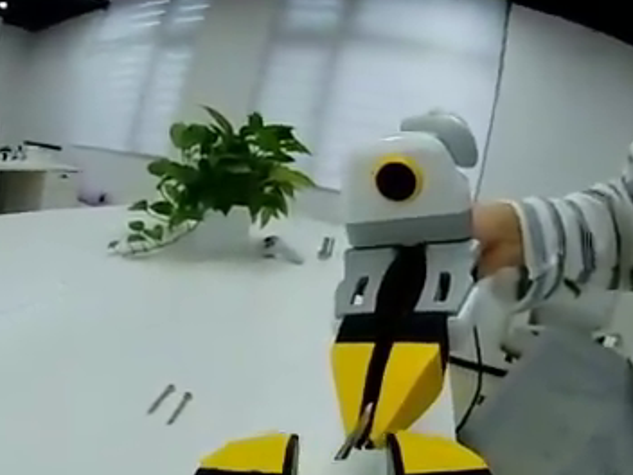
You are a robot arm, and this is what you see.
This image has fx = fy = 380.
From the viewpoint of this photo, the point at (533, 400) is 0.30 meters away.
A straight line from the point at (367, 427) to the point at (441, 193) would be 0.13 meters long.
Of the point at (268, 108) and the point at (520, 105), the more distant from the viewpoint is the point at (268, 108).
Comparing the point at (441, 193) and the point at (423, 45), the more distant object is the point at (423, 45).
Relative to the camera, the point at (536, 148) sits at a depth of 2.21 meters.
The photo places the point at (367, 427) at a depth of 0.13 meters.
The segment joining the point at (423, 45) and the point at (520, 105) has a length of 0.79 meters.
